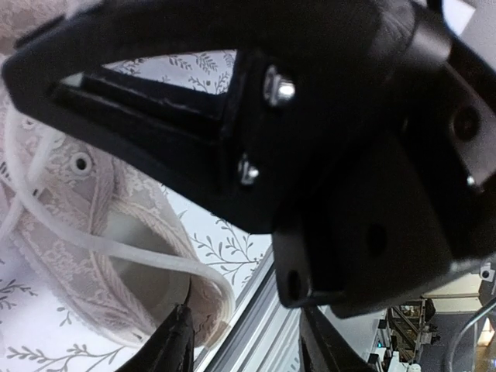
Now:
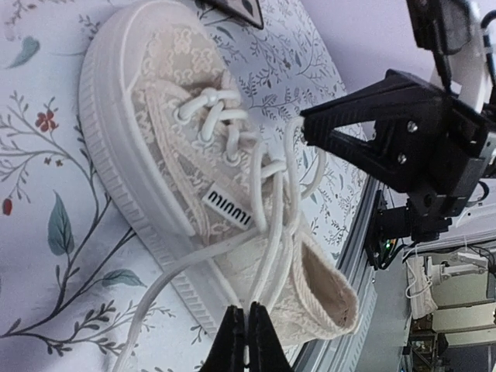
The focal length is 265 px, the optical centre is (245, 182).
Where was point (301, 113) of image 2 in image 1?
moved
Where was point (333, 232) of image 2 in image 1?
hidden
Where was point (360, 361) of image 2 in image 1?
hidden
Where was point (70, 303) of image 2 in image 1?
out of view
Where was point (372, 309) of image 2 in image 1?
hidden
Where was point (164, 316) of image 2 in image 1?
[25, 294]
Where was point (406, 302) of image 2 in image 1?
hidden
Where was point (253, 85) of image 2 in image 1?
hidden
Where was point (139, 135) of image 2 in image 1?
out of view
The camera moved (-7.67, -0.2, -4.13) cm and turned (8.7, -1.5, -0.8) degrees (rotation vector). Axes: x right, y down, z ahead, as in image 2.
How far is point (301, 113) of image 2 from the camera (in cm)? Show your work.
In image 1: it moved, so can't triangulate
Depth ≈ 14.7 cm
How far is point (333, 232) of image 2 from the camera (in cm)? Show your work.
In image 1: hidden, so can't triangulate
Depth ≈ 33.0 cm
